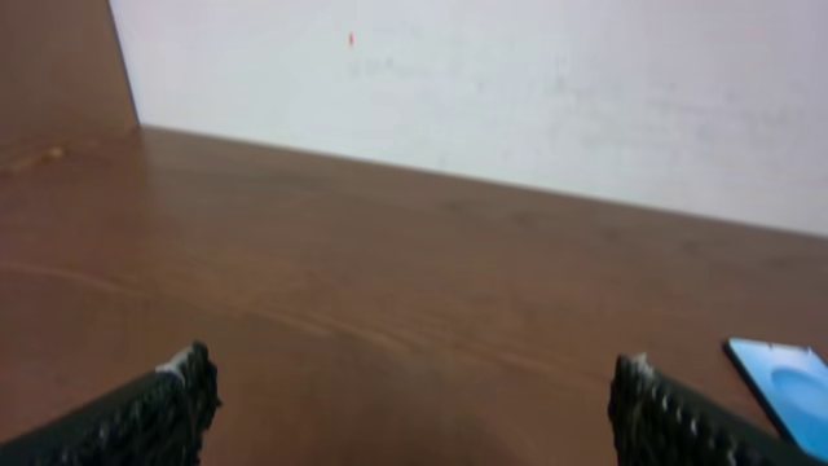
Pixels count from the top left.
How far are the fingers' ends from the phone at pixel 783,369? 39 centimeters, roughly.
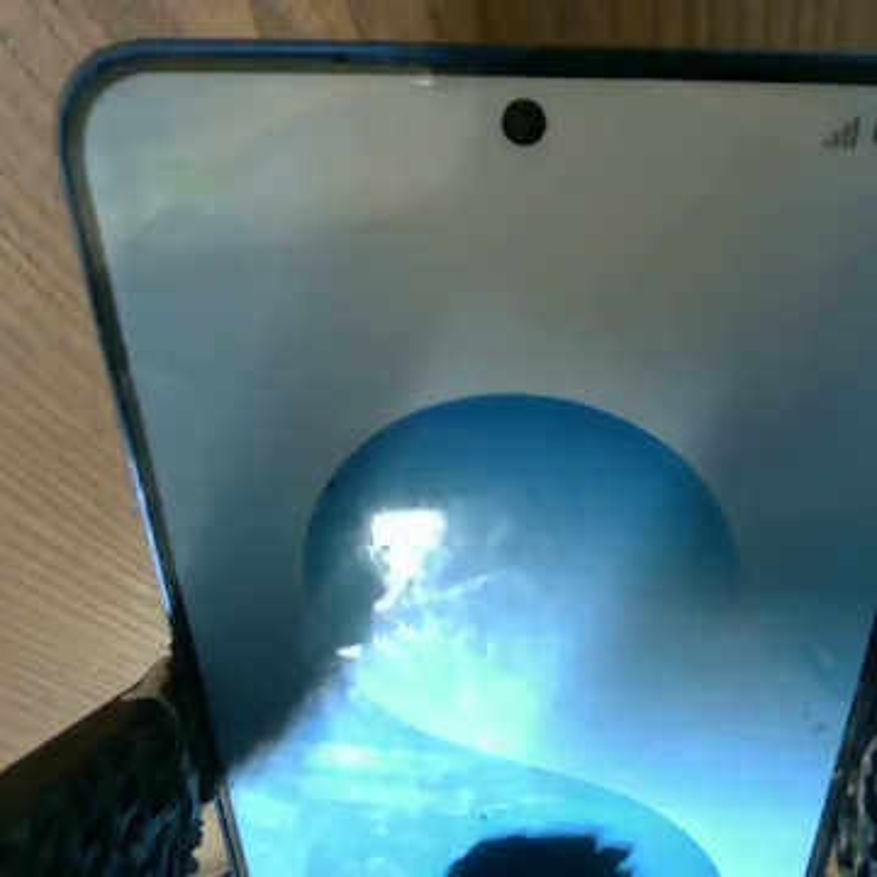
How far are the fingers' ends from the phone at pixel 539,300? 5 centimeters, roughly.
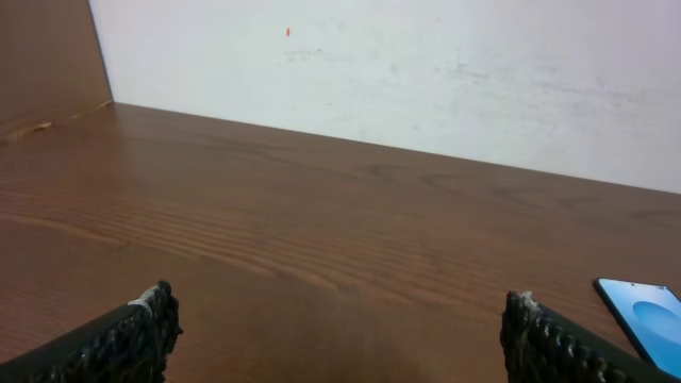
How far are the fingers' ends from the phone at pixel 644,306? 38 centimeters, roughly.
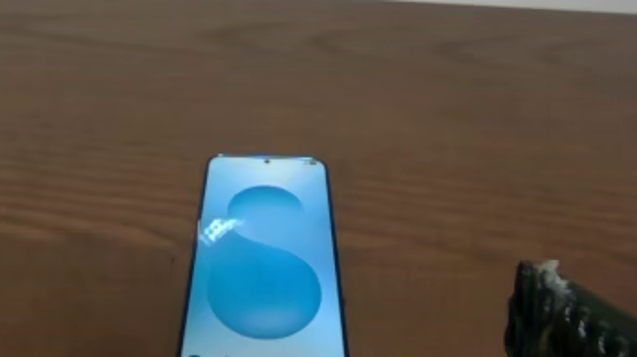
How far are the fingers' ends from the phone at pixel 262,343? 18 centimeters, roughly.
